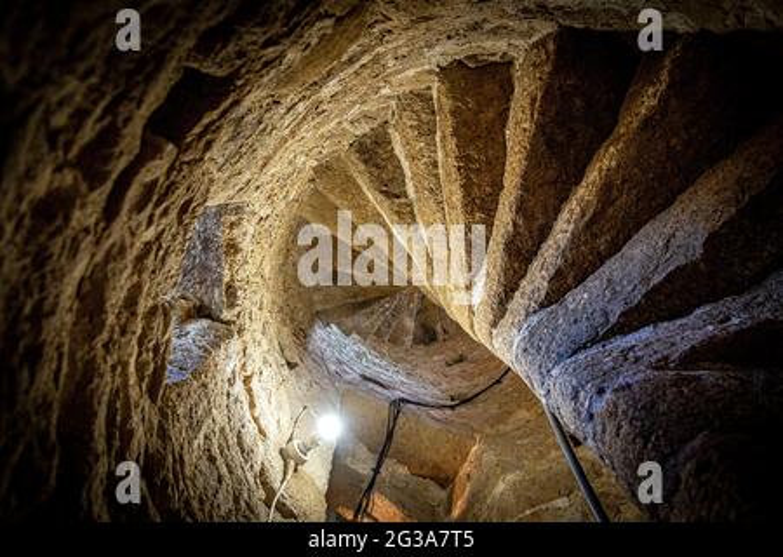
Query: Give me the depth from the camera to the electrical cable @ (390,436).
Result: 3.06 metres
